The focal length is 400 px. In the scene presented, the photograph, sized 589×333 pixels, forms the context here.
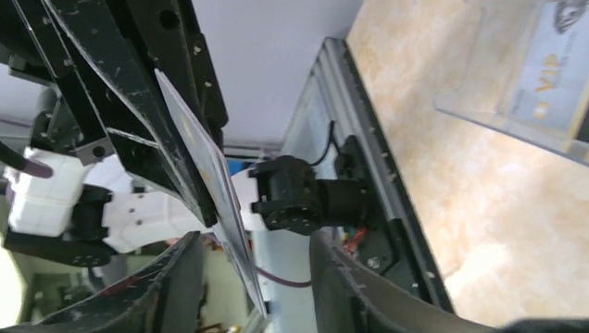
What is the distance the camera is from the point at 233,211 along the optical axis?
140 mm

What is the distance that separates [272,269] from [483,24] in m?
0.68

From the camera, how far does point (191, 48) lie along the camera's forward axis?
18.8cm

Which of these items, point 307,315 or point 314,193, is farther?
point 307,315

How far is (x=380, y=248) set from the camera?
0.49 m

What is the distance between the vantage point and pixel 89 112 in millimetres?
192

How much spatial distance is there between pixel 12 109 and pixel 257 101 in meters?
0.45

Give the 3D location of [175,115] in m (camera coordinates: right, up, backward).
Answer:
(-0.043, 0.018, -0.142)

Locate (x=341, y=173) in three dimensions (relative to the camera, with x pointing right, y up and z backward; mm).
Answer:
(67, -11, -592)

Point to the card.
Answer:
(213, 171)

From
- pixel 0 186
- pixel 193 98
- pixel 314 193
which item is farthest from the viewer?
pixel 0 186

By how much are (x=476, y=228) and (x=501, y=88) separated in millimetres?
122

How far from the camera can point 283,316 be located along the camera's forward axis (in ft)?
2.64

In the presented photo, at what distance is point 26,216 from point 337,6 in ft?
1.79

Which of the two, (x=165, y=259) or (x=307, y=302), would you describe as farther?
(x=307, y=302)

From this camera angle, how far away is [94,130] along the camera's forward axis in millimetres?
195

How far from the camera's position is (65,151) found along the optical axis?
312 mm

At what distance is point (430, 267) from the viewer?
0.42 metres
